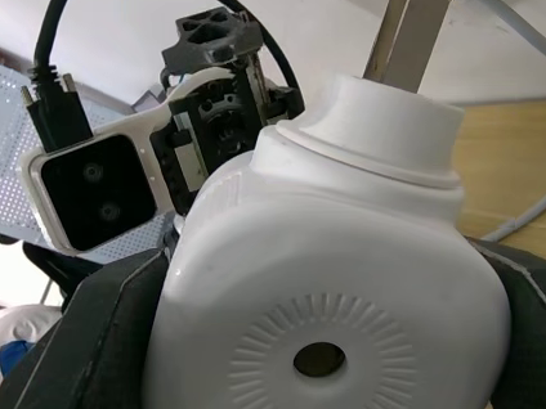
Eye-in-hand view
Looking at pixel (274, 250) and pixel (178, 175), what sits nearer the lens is pixel (274, 250).
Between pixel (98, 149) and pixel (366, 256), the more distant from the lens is pixel (98, 149).
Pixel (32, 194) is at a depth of 20.6 cm.
